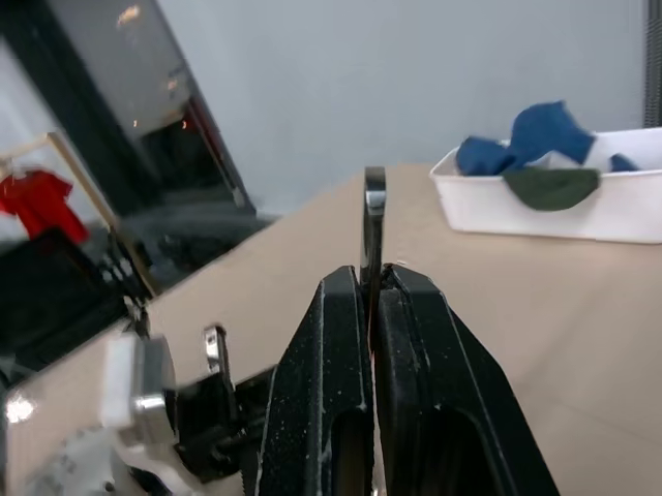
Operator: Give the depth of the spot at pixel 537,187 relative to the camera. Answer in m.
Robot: 0.409 meters
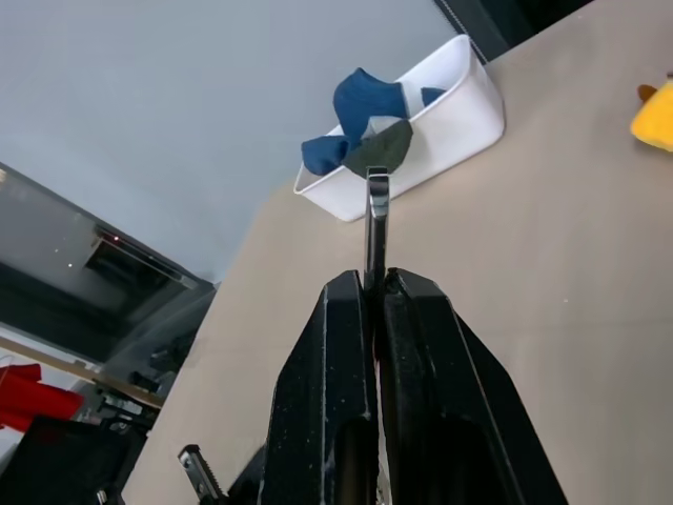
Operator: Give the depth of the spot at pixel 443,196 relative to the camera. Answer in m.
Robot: 0.463 meters
